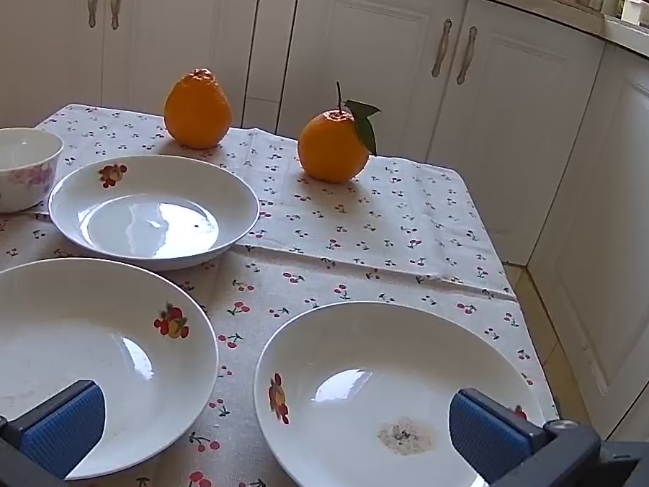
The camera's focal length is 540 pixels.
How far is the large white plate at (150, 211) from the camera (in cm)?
46.7
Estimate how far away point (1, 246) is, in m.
0.415
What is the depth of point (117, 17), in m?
1.165
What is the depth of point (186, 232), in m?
0.466
